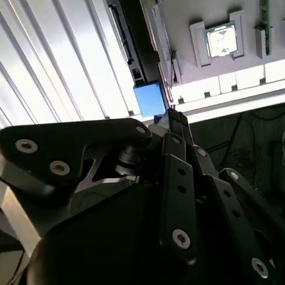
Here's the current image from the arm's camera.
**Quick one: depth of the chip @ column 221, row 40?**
283 millimetres

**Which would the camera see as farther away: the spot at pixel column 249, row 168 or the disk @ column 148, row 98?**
The spot at pixel column 249, row 168

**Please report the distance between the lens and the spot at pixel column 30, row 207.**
71 millimetres

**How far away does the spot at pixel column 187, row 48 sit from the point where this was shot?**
302 millimetres

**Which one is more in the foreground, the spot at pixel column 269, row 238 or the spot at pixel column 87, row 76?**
The spot at pixel column 269, row 238

